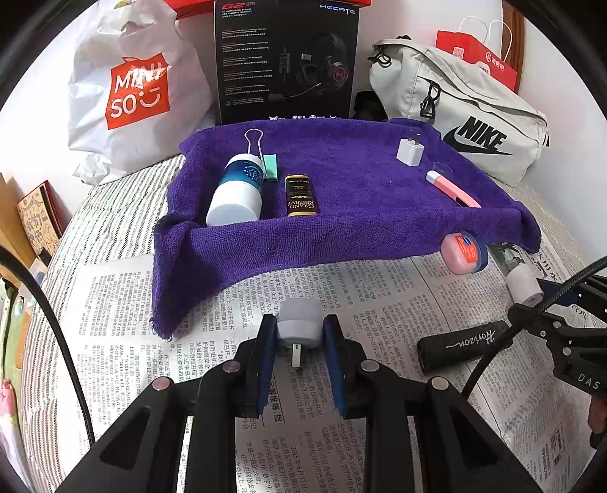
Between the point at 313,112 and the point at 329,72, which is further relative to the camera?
the point at 313,112

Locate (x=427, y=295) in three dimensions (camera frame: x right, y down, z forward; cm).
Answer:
(8.6, 2.2, 14.0)

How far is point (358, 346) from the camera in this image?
0.093 m

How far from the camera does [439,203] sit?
0.205m

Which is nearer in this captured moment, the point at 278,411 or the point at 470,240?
the point at 278,411

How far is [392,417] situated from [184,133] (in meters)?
0.354

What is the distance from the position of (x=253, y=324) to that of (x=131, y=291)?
0.093m

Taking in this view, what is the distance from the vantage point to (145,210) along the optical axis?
0.642 ft

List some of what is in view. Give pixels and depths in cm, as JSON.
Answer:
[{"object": "striped bed sheet", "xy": [121, 216], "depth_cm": 19.1}, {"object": "small white round plug adapter", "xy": [299, 322], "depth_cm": 10.9}]

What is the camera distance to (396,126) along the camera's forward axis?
27.7cm

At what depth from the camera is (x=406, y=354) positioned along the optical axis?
0.381 ft

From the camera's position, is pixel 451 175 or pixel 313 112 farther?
pixel 313 112

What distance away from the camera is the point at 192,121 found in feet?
0.839

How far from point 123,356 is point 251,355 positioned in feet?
0.302

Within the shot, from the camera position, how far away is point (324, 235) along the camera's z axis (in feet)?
0.439

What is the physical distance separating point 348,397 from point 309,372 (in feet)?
0.146

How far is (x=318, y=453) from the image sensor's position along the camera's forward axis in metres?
0.082

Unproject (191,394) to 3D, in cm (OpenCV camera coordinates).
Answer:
(-4.0, 4.8, 6.9)
